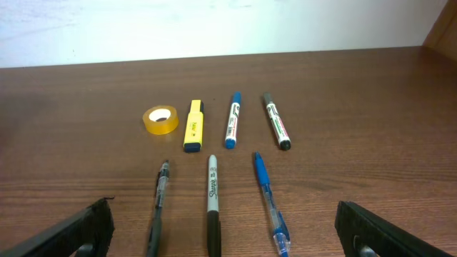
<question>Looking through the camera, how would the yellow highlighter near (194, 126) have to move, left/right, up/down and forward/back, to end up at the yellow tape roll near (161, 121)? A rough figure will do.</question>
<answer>left by 59 millimeters / up by 8 millimeters / forward by 24 millimeters</answer>
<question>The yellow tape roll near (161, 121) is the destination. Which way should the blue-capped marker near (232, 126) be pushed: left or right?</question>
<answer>left</answer>
